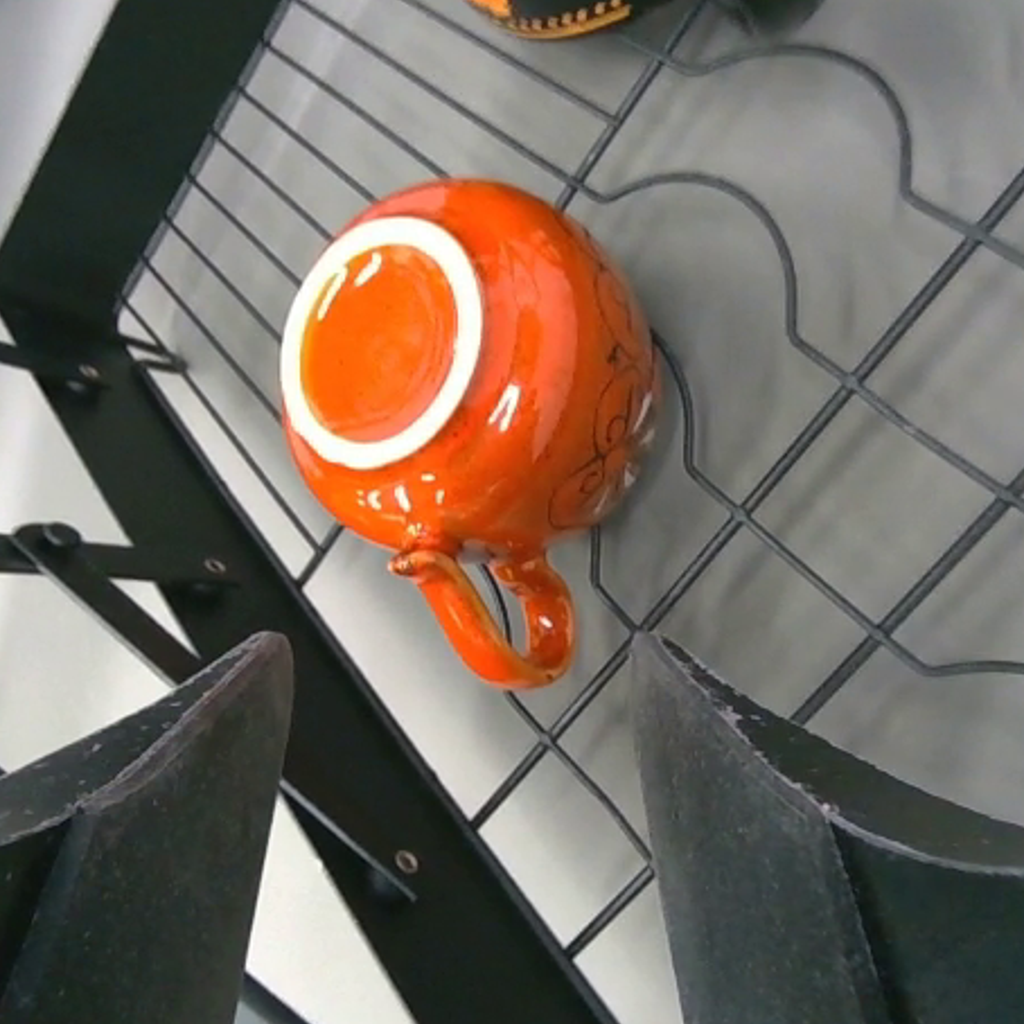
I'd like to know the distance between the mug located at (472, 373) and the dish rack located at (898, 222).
The 3D distance between the mug located at (472, 373) and the dish rack located at (898, 222) comes to 109 mm.

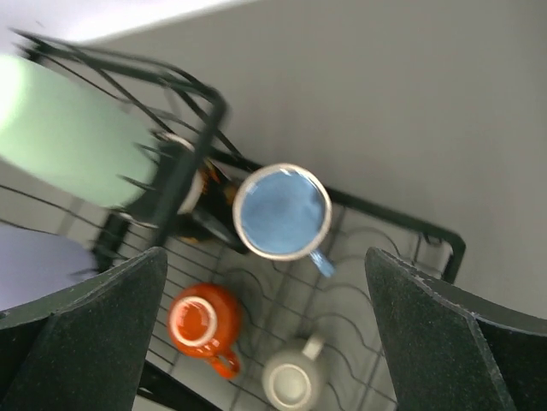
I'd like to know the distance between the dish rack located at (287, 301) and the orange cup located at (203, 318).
The 3D distance between the dish rack located at (287, 301) and the orange cup located at (203, 318) comes to 101 mm.

